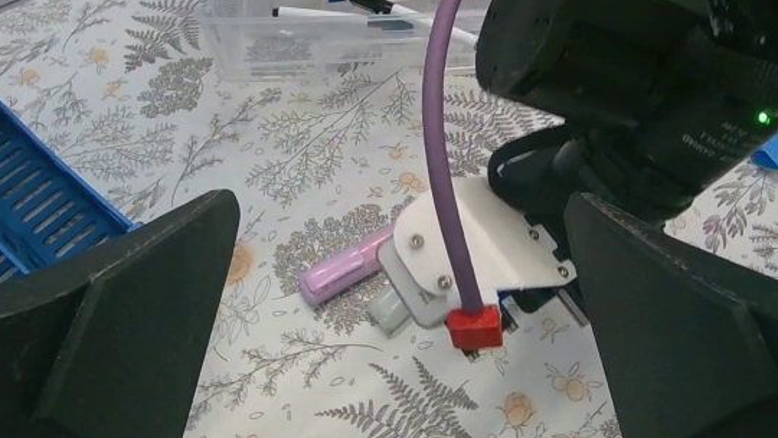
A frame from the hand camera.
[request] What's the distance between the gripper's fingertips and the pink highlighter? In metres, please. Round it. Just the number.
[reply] 0.24
